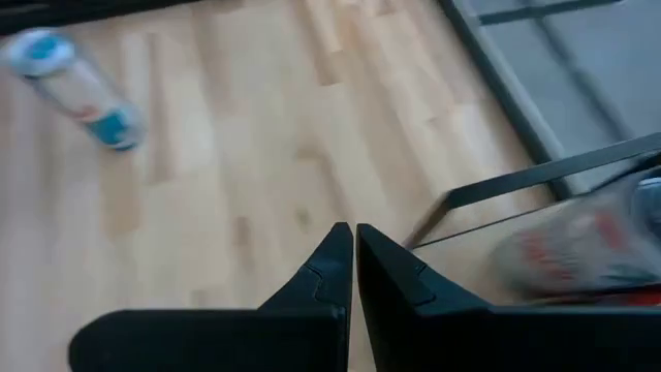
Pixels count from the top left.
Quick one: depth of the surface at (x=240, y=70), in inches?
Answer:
17.5 inches
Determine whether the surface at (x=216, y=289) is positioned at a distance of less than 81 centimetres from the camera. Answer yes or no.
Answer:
yes
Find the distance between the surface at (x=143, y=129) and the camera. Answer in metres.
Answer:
0.399 metres
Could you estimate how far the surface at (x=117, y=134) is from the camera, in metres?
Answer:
0.366 metres
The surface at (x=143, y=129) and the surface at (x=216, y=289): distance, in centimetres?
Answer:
21.2 centimetres
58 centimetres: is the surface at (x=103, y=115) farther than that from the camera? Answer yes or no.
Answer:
no
